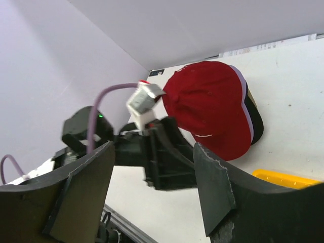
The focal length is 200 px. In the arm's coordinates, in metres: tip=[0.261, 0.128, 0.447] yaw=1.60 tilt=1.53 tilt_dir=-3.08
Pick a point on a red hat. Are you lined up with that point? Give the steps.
Red hat: at (210, 103)
Where the gripper would land if lowered vertically: (289, 224)
Error right in the image ≈ -0.035 m
Error up in the image ≈ 0.210 m
Image right, in the arm's axes = (cos(yaw), sin(yaw)) = (cos(1.60), sin(1.60)) = (-0.029, 1.000)
Image up, in the arm's axes = (-sin(yaw), cos(yaw)) = (-1.000, -0.029)
Move = error right · image right + error up · image up = -0.035 · (-0.029, 1.000) + 0.210 · (-1.000, -0.029) = (-0.209, -0.041) m
New position = tip + move = (0.261, 0.128) + (-0.209, -0.041) = (0.052, 0.087) m
Distance to move = √((-0.209)² + (-0.041)²) = 0.213 m
Lined up (within 0.02 m)? 0.213 ≥ 0.02, so no
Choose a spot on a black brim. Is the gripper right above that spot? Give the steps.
Black brim: at (257, 124)
Where the gripper would land if lowered vertically: (289, 224)
Error right in the image ≈ 0.015 m (measured in the arm's xy plane; from this camera angle, the point appears left of the landing spot)
Error up in the image ≈ 0.222 m
Image right, in the arm's axes = (cos(yaw), sin(yaw)) = (cos(1.60), sin(1.60)) = (-0.029, 1.000)
Image up, in the arm's axes = (-sin(yaw), cos(yaw)) = (-1.000, -0.029)
Move = error right · image right + error up · image up = 0.015 · (-0.029, 1.000) + 0.222 · (-1.000, -0.029) = (-0.222, 0.009) m
New position = tip + move = (0.261, 0.128) + (-0.222, 0.009) = (0.039, 0.137) m
Distance to move = √((-0.222)² + 0.009²) = 0.222 m
Lined up (within 0.02 m)? 0.222 ≥ 0.02, so no
